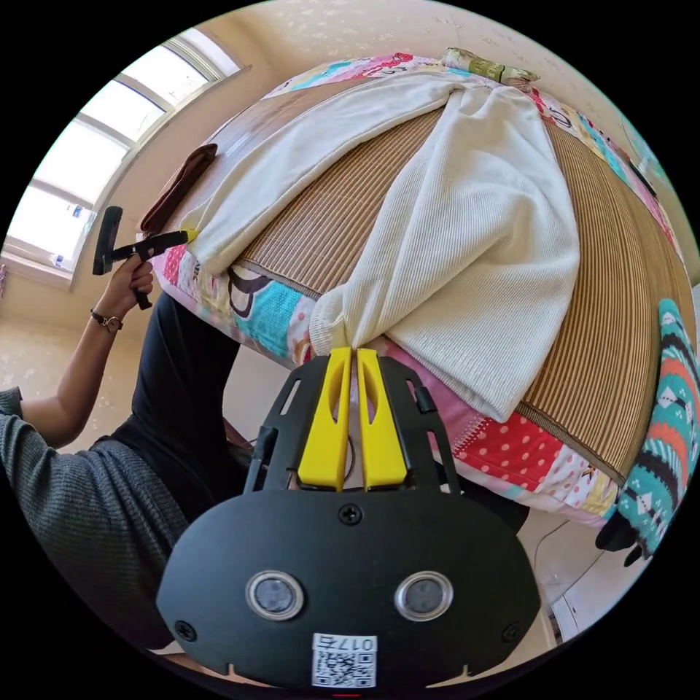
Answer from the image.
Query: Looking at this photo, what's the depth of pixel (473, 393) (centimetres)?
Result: 19.9
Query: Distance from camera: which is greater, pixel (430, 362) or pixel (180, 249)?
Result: pixel (180, 249)
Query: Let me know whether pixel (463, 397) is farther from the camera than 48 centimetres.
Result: Nope
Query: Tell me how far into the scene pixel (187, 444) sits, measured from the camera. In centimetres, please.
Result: 42.3
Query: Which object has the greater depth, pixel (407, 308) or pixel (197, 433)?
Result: pixel (197, 433)
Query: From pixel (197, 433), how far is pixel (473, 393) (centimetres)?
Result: 65.5
